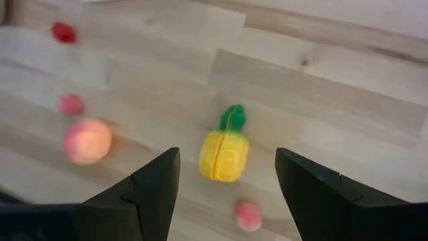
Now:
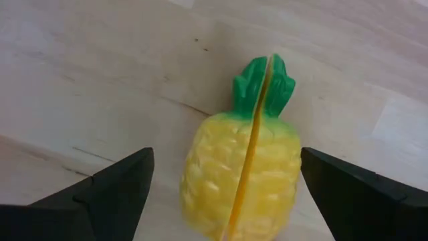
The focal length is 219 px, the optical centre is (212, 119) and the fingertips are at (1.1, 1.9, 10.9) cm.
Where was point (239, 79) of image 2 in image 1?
[221, 115]
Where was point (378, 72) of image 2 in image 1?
[299, 109]
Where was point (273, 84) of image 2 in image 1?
[234, 118]
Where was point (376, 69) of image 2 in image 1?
[297, 107]
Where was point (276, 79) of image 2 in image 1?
[235, 116]
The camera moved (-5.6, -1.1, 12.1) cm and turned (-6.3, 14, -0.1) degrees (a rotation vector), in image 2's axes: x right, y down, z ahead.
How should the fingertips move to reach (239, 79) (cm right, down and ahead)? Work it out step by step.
Match in image 1: (221, 115)
Lens distortion: small
Corrected for the turn = (221, 115) rotated by (6.3, -14, 0.1) degrees = (167, 90)
Disparity in x = 167 − 239 = -72 px
Pixels from centre = 167 − 212 = -45 px
Depth = (focal length × move right − pixels from centre × move ahead) / disparity = (219 × (-5.6) − (-45) × 12.1) / (-72) = (-1226.4 − (-544.5)) / (-72) = -681.9 / (-72) = 9.5 cm
Right of the camera = (x − centre x) × depth / focal length = (239 − 212) × 9.5 / 219 = 1.2 cm
Down from the camera = (y − centre y) × depth / focal length = (79 − 119) × 9.5 / 219 = -1.7 cm
From the fingertips = (right, down, depth) − fingertips = (1.2, -1.7, 9.5) − (1.1, 1.9, 10.9) = (0.1, -3.6, -1.4) cm
Between the fingers? no
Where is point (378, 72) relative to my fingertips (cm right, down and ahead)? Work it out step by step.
Match in image 1: (299, 109)
Lens distortion: small
Corrected for the turn = (299, 109) rotated by (6.3, -14, 0.1) degrees = (242, 86)
Disparity in x = 242 − 378 = -136 px
Pixels from centre = 242 − 212 = 30 px
Depth = (focal length × move right − pixels from centre × move ahead) / disparity = (219 × (-5.6) − 30 × 12.1) / (-136) = (-1226.4 − 363) / (-136) = -1589.4 / (-136) = 11.7 cm
Right of the camera ≈ 9.0 cm
Down from the camera ≈ -2.6 cm
From the fingertips = (right, down, depth) − fingertips = (9.0, -2.6, 11.7) − (1.1, 1.9, 10.9) = (7.9, -4.5, 0.8) cm
Between the fingers? no
